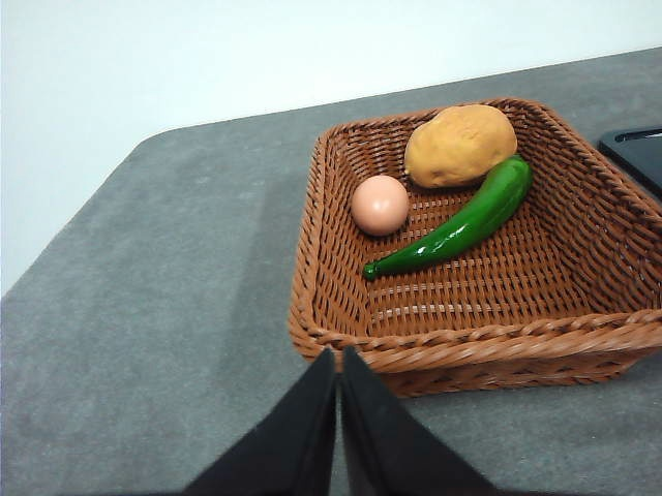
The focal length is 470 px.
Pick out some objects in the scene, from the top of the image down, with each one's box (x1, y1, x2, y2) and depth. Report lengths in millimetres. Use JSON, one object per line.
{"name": "brown wicker basket", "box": [289, 98, 662, 396], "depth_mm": 286}
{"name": "yellow potato", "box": [404, 104, 517, 188], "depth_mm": 361}
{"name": "black plastic tray", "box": [599, 125, 662, 199], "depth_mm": 428}
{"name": "green cucumber", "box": [363, 155, 532, 281], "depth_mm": 340}
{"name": "brown egg", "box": [351, 175, 410, 236], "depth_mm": 338}

